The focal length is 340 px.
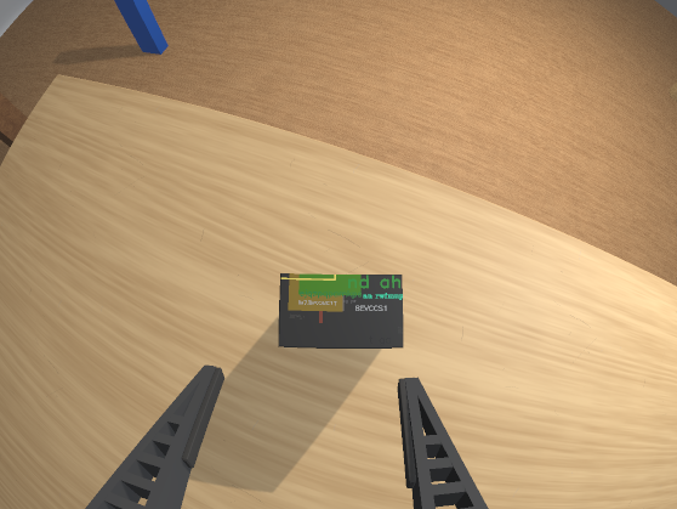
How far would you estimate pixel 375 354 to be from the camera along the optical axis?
298mm

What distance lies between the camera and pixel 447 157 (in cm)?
130.9

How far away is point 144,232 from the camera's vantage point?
32.8 cm

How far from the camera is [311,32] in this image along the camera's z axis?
1496mm

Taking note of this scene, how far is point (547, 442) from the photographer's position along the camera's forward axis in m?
0.269

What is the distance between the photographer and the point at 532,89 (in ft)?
4.629

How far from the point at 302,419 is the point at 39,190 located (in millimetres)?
461

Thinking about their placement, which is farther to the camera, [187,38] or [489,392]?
[187,38]

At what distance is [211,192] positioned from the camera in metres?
0.337

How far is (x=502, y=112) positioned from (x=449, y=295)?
4.728 ft

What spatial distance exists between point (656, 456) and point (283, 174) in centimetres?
60.4

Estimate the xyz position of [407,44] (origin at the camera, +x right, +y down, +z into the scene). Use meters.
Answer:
(0.339, -1.073, 1.471)

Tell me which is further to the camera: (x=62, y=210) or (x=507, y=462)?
(x=62, y=210)

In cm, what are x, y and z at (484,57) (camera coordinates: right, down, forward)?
(76.8, -103.8, 145.8)

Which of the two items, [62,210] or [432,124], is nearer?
[62,210]

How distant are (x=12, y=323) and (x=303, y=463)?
1.366 feet

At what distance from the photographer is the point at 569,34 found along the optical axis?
1552 millimetres
